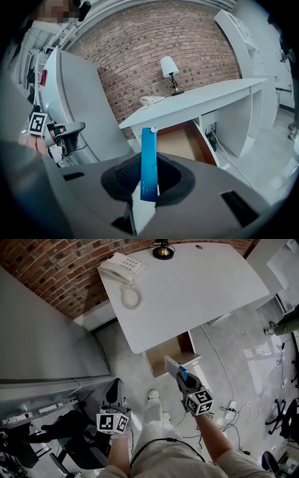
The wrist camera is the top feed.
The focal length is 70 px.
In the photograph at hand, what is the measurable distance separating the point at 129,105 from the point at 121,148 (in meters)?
0.513

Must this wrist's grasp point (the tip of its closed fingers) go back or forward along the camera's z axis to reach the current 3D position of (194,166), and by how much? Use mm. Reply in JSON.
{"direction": "back", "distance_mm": 49}

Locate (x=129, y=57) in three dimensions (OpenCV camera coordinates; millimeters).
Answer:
(-226, -695, 653)

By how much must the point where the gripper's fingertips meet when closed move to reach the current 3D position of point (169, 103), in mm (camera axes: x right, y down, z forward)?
(109, -126, 241)

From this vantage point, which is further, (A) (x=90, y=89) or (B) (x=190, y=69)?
(B) (x=190, y=69)

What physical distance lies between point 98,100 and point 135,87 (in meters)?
0.421

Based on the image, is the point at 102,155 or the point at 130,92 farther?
the point at 130,92

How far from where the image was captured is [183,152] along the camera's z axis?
0.315 m

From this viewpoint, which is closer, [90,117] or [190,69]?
[90,117]

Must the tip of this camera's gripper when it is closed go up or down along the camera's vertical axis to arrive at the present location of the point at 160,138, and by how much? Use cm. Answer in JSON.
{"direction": "down", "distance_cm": 7.2}

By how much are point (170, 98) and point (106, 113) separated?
2.126ft

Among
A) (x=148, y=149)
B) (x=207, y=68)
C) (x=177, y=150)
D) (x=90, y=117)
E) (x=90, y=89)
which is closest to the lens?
(x=148, y=149)

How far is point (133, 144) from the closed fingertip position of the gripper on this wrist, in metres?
0.926

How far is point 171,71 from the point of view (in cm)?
53.8

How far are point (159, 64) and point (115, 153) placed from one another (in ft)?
3.422

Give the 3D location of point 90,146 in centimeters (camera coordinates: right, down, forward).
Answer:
(-40.8, 19.9, 38.5)

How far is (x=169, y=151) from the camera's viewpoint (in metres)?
0.347

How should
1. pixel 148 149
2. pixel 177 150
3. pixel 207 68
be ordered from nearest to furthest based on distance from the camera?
1. pixel 148 149
2. pixel 177 150
3. pixel 207 68

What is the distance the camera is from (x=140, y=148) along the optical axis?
3.153 ft

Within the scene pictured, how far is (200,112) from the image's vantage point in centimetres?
26.4

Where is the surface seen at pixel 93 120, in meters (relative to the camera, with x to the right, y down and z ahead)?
(-0.453, 0.017, 0.483)

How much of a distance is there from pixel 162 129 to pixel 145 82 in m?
0.574

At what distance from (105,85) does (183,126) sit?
3.159 feet

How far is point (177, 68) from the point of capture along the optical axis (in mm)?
662

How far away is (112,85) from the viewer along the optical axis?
76.4cm

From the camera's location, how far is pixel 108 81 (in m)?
0.747

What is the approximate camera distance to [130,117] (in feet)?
1.264
